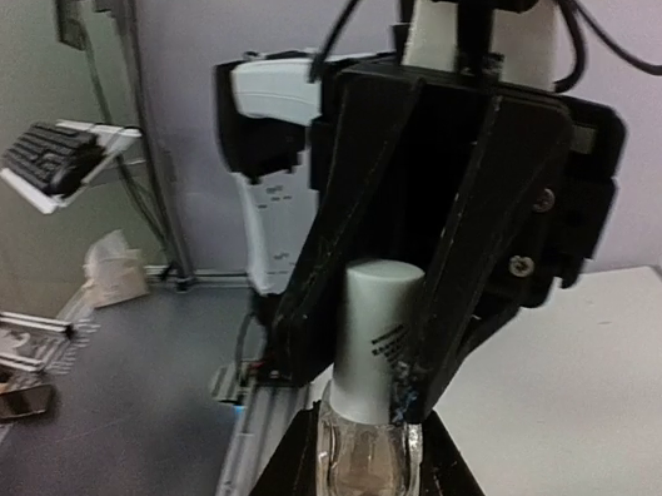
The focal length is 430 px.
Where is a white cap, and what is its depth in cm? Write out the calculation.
Pixel: (381, 286)
Endpoints: (339, 333), (400, 347)
Size in the image = sqrt((400 - 339)^2 + (347 - 333)^2) = 63 px
Real size: about 1.2 cm
Distance = focal length * real size / size in the image = 430 * 1.2 / 63 = 8.2 cm
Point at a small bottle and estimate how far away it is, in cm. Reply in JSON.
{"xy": [369, 455], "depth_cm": 7.1}
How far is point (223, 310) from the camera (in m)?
0.790
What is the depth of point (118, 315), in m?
0.777
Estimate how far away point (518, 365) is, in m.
0.623
